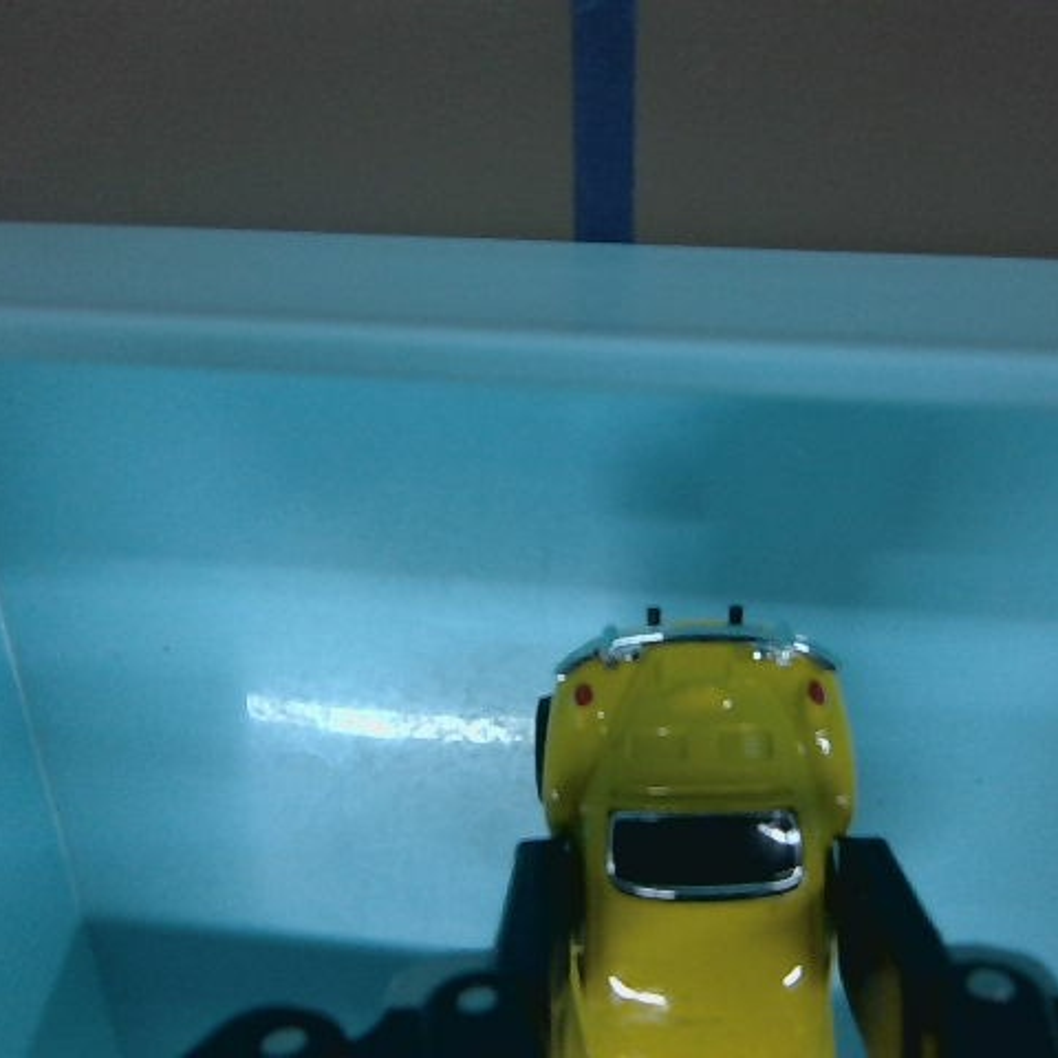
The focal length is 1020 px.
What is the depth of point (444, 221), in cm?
17.2
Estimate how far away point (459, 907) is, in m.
0.231
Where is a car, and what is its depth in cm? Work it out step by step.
Location: (693, 750)
Opposite edges: (552, 832), (845, 832)
Size in pixels = 845 - 552 = 293 px
Actual size: about 4.3 cm
Depth = focal length * actual size / size in pixels = 1020 * 4.3 / 293 = 15.0 cm
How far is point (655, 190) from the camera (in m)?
0.166
